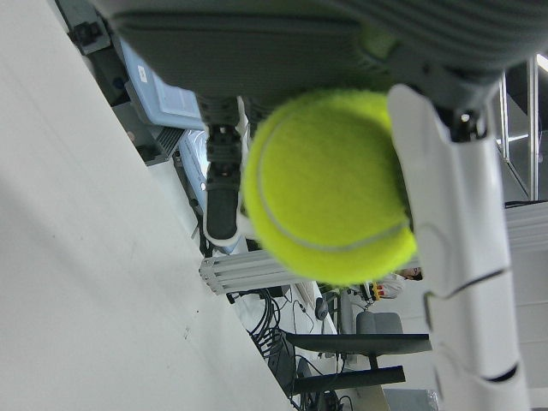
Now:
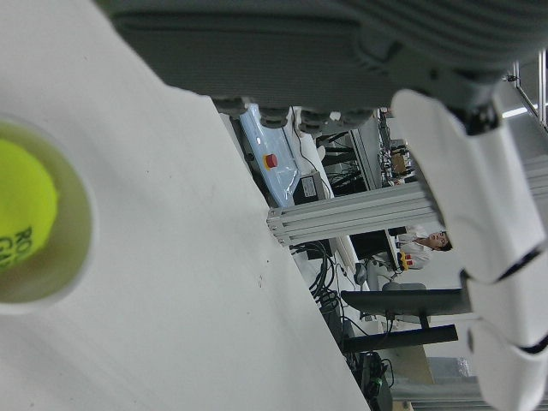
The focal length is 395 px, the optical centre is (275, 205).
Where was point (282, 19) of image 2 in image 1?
on the gripper
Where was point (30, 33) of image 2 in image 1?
out of view
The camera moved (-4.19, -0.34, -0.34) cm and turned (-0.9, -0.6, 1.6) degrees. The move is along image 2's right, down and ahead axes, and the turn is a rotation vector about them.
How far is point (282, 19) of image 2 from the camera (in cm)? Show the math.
Match in image 1: it moves with the camera, so can't triangulate
Depth ≈ 7.5 cm
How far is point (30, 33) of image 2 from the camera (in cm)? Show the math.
Match in image 1: out of view, so can't triangulate
Depth ≈ 29.1 cm
